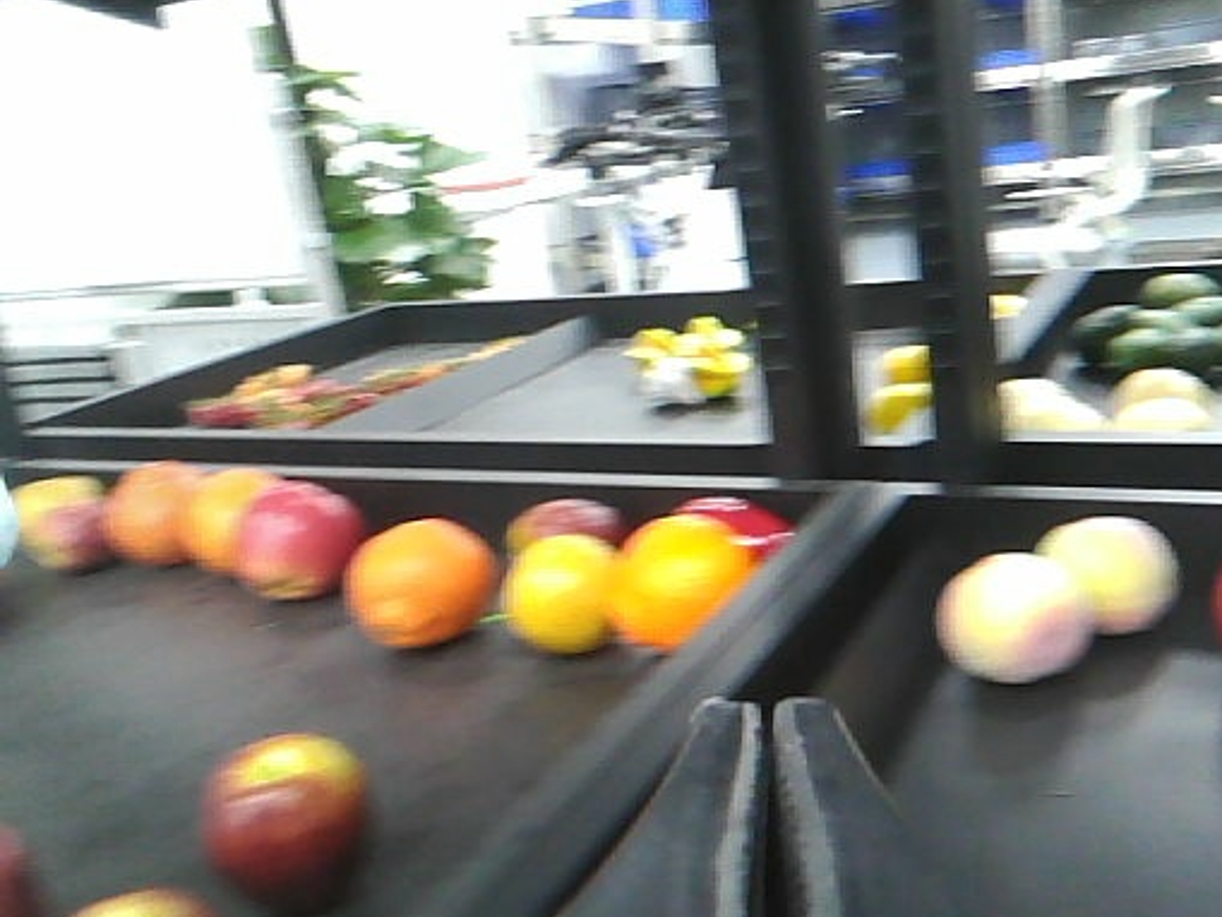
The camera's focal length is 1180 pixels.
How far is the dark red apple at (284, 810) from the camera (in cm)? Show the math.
Actual span ≈ 8.3 cm
Endpoints: (284, 735), (284, 913)
Span in the image = 913 − 735 = 178 px
Distance = focal length × actual span / span in the image = 1180 × 8.3 / 178 = 55.0 cm
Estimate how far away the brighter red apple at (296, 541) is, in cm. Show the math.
Actual span ≈ 9.6 cm
Endpoints: (269, 596), (323, 488)
Span in the image = √((323 − 269)² + (596 − 488)²) = 121 px
Distance = focal length × actual span / span in the image = 1180 × 9.6 / 121 = 93.6 cm
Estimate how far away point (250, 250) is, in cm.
197.8
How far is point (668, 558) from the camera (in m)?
0.77
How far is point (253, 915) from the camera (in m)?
0.58
